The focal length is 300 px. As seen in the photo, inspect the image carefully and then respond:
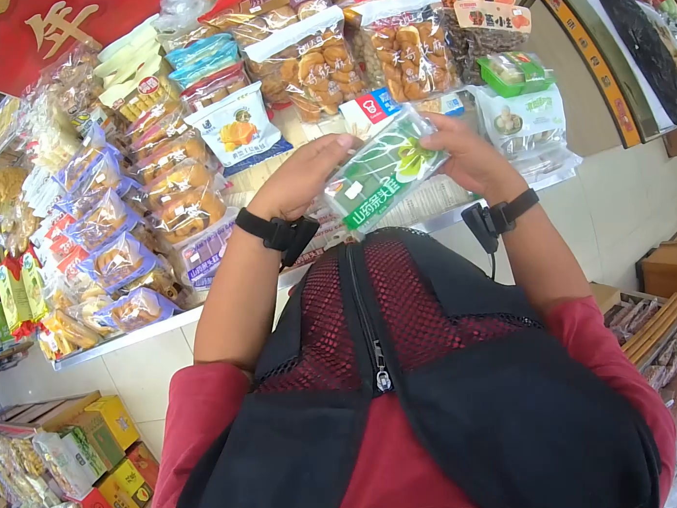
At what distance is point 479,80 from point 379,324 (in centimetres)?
55.3

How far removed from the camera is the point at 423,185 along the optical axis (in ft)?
1.887

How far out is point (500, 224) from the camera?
335 mm

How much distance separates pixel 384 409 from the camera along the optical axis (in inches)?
7.09

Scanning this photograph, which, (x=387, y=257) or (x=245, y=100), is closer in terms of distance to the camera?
(x=387, y=257)

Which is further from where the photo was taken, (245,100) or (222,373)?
(245,100)

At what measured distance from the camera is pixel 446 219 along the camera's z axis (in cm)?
55.9

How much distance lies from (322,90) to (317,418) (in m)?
0.519

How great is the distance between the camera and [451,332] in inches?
8.30

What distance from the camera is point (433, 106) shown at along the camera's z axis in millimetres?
511

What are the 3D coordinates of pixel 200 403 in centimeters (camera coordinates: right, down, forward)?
(-13.2, 14.4, 24.0)

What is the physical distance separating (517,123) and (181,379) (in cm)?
66.5

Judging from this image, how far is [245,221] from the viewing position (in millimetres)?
331

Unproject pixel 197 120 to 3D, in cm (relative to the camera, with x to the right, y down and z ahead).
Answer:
(-25.8, -24.8, 47.0)

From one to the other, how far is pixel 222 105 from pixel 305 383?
0.483m

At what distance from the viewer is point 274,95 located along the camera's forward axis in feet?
1.751

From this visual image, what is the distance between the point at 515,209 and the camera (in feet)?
1.039

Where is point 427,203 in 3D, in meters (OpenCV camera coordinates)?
(0.179, -0.101, 0.577)

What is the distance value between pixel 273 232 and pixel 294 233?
47mm

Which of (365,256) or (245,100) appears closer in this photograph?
(365,256)

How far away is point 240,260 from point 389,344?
187 mm
